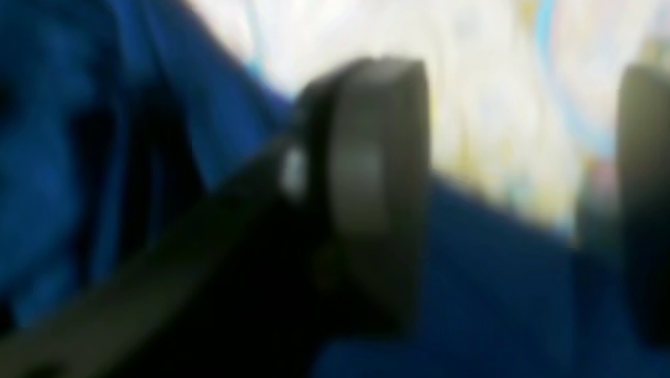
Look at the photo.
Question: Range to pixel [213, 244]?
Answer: 3.3 in.

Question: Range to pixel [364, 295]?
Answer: 3.9 in.

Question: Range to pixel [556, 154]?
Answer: 8.0 in.

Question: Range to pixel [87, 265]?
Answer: 10.7 in.

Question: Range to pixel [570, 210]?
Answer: 8.0 in.

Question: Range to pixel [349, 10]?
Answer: 9.7 in.

